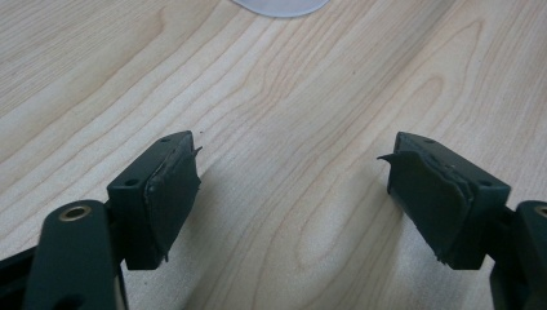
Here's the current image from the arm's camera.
Looking through the camera, the point at x=319, y=173 is about 10.7 centimetres away.
From the viewpoint of this photo, the point at x=137, y=293 is 8.8 centimetres away.
Comparing the point at x=292, y=279 with the point at x=36, y=253, the nearer to the camera is the point at x=36, y=253.
From the look of it, the point at x=479, y=261 is 6.6 centimetres from the camera.
The depth at the point at x=146, y=48 is 13.3 centimetres.
The distance separating the point at x=83, y=100 and the point at x=479, y=261 is roughly 15.1 centimetres.
